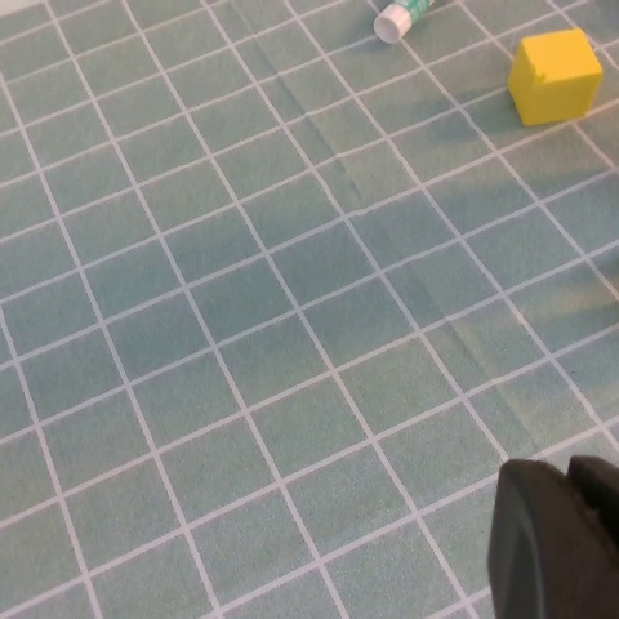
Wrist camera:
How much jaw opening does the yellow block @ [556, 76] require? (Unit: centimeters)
5.2
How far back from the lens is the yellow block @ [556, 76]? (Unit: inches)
16.5
